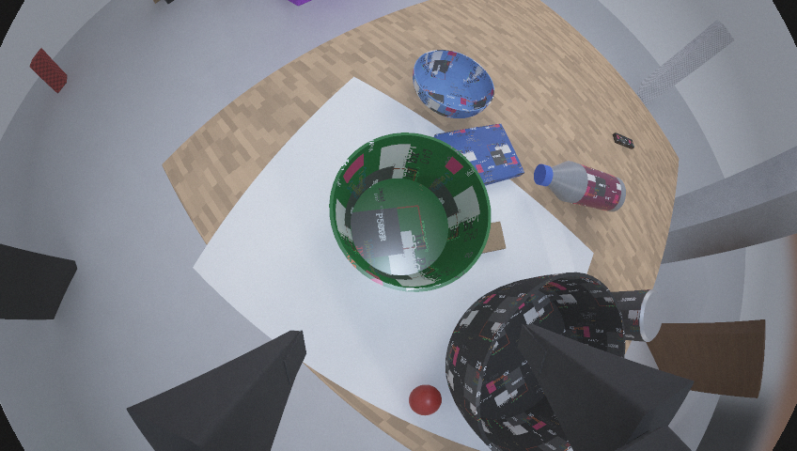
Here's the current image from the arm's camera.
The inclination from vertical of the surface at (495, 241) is 90 deg.
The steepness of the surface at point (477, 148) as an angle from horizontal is 0 deg.
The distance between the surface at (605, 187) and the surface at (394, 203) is 32.0 centimeters.
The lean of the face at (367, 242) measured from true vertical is 90 deg.
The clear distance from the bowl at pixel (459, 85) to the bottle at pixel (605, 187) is 10.9 centimeters.
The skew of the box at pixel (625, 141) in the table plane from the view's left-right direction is 0 deg.
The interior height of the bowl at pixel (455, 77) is 4.1 centimeters.
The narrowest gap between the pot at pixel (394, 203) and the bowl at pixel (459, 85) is 8.5 centimeters.
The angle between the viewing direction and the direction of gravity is 15 deg.
